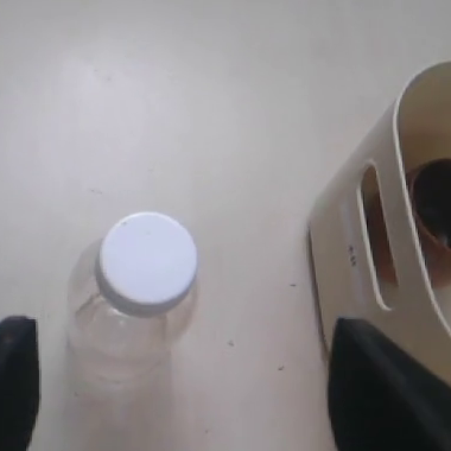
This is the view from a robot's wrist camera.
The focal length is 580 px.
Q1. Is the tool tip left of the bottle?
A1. no

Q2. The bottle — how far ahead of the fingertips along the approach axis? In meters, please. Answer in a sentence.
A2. Measured along the approach axis, the fingertips are short of the bottle by 0.089 m.

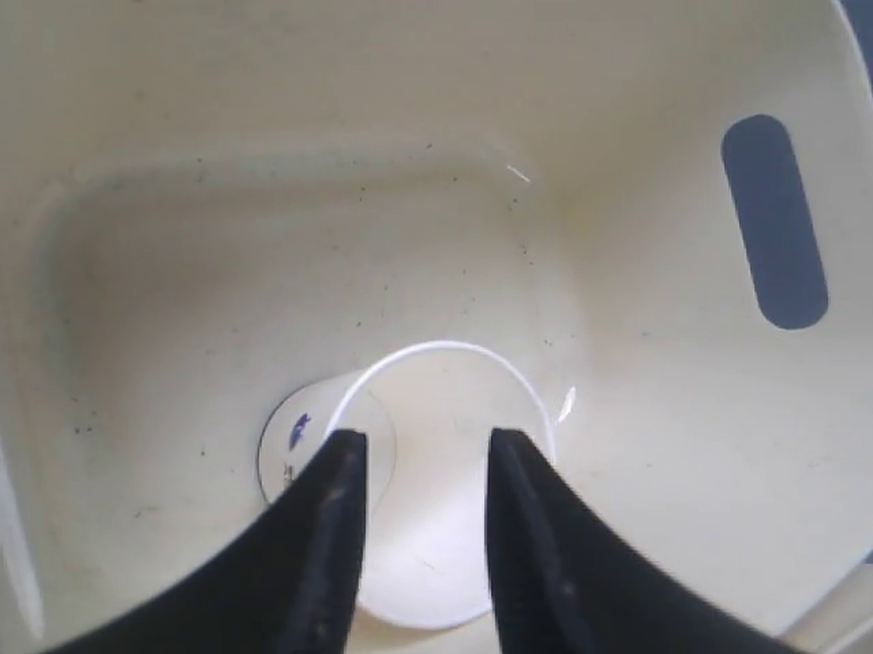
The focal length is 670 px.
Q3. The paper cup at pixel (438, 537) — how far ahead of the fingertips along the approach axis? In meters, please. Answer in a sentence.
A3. Measured along the approach axis, the fingertips are short of the paper cup at pixel (438, 537) by 0.079 m.

